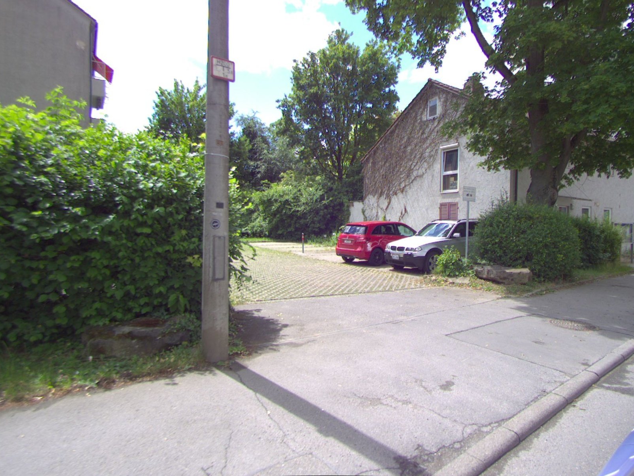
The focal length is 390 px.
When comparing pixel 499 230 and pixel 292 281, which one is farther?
pixel 499 230

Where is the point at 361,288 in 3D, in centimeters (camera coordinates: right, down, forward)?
(102, 112, 901)

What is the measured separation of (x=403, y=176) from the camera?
21.8m

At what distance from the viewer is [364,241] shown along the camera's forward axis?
1364cm

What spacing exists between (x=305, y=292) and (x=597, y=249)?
11.8 m

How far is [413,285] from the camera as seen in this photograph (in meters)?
9.62

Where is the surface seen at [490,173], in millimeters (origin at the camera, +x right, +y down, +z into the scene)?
(7647, -2730, 17048)

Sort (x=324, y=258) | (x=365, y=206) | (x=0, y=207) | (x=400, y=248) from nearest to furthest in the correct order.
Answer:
(x=0, y=207)
(x=400, y=248)
(x=324, y=258)
(x=365, y=206)

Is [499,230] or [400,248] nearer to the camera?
[499,230]

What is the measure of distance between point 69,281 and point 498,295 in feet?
25.6

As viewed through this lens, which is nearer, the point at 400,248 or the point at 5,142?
the point at 5,142

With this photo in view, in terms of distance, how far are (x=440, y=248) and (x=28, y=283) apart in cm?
1040

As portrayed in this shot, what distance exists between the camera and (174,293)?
4717mm

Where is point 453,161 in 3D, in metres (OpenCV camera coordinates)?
(7.27, -3.91, 20.59)

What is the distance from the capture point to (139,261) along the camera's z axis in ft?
15.1

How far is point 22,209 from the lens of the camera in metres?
4.30

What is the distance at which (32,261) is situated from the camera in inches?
160

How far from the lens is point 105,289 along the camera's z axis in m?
4.43

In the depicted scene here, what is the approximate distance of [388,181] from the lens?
22861 mm

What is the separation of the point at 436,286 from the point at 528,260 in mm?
2635

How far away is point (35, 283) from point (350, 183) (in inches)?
976

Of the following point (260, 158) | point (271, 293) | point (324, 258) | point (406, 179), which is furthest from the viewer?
point (260, 158)

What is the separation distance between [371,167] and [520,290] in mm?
16392
